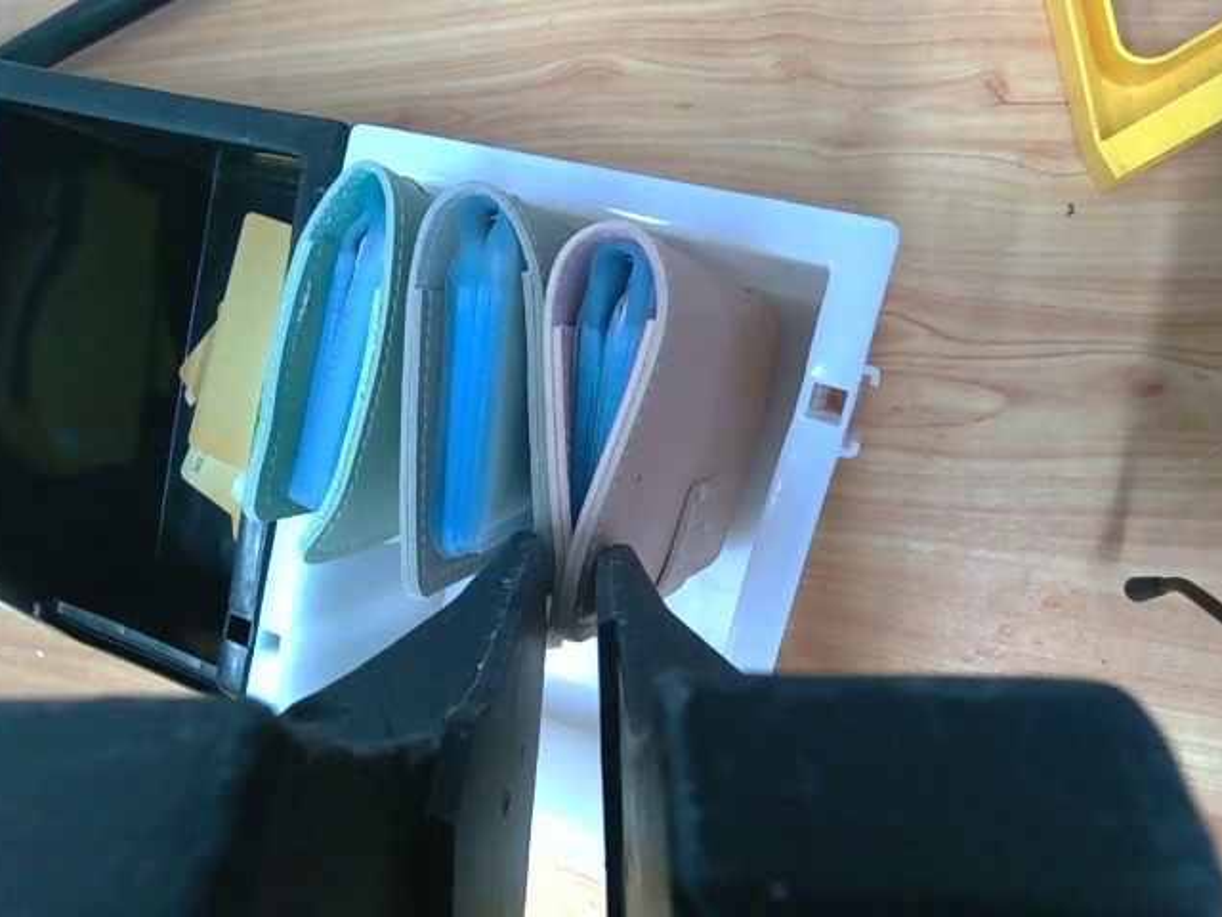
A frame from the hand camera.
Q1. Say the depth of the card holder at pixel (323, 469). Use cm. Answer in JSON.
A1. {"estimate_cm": 16.2}

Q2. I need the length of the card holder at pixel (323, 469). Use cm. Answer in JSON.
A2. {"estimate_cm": 7.5}

